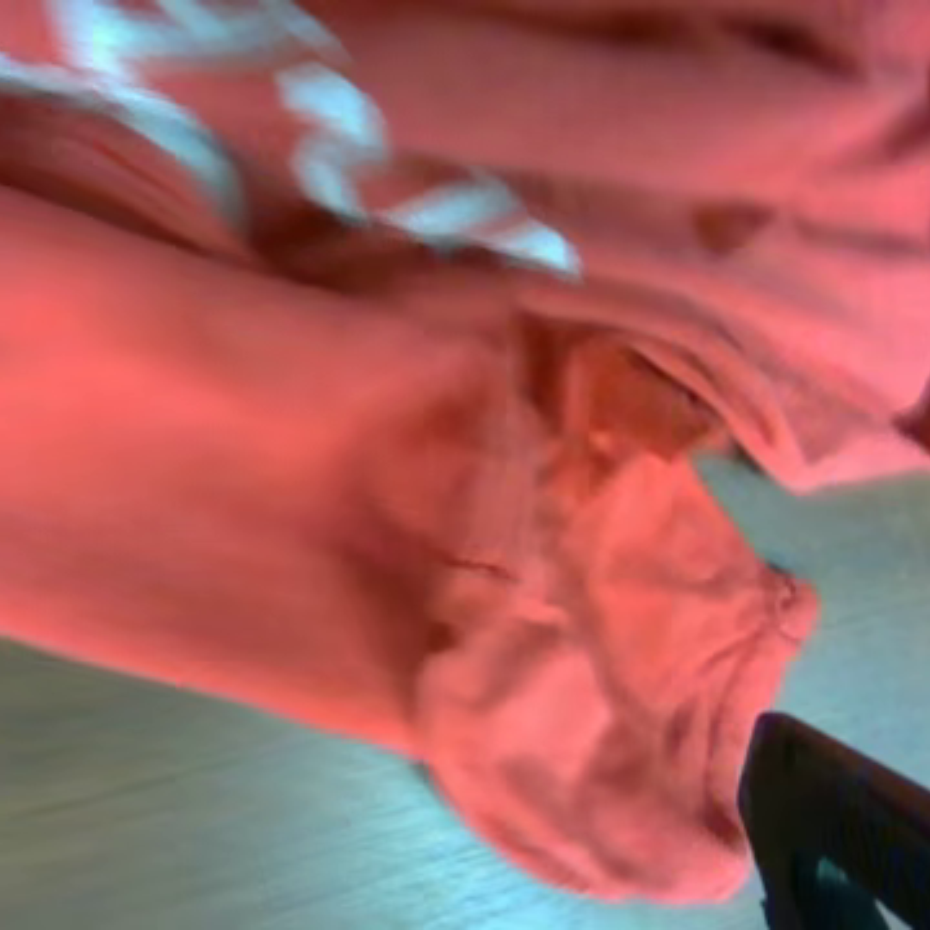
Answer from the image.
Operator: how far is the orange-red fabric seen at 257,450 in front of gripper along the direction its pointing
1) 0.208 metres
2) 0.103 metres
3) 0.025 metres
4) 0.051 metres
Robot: 2
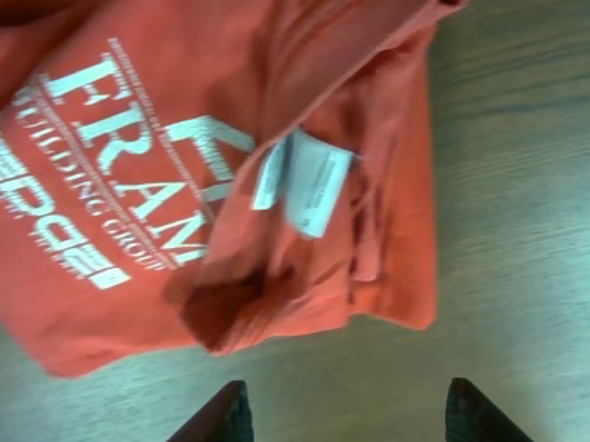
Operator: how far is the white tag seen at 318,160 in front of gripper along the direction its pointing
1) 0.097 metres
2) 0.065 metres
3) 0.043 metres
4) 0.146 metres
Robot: 1
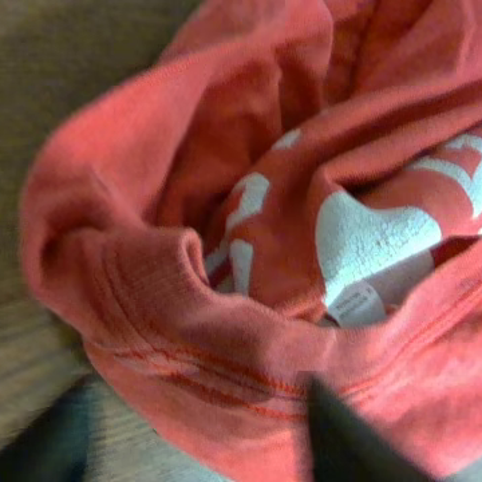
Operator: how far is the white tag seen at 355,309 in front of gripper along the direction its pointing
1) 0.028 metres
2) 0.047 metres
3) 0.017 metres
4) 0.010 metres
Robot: 2
